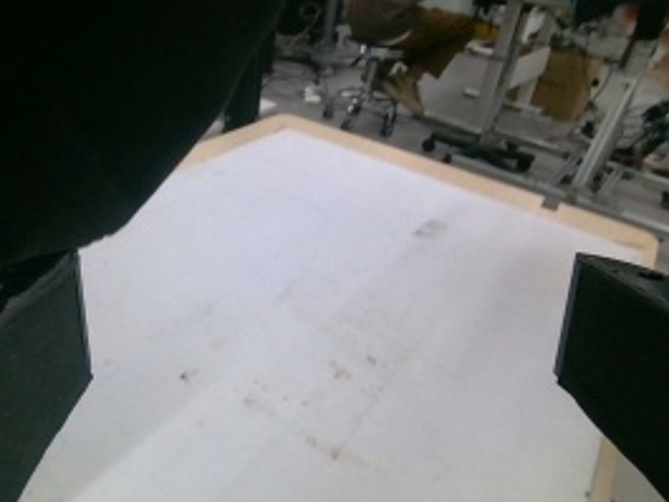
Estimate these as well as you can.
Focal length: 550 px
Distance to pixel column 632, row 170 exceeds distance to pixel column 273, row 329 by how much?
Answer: Pixel column 632, row 170 is more remote from the camera than pixel column 273, row 329 by 213 centimetres.
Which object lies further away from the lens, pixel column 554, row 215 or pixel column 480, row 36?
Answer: Of pixel column 554, row 215 and pixel column 480, row 36, the more remote from the camera is pixel column 480, row 36.
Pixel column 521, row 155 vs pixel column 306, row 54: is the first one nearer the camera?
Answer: yes
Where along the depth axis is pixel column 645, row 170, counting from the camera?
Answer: Measured from the camera, pixel column 645, row 170 is 266 centimetres away.
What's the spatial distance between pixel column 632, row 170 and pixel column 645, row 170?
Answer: From pixel column 632, row 170 to pixel column 645, row 170 it is 13 centimetres.
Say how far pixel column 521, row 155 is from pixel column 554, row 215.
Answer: From pixel column 521, row 155 to pixel column 554, row 215 it is 194 centimetres.
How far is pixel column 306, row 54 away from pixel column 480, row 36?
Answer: The 3D distance between pixel column 306, row 54 and pixel column 480, row 36 comes to 132 centimetres.
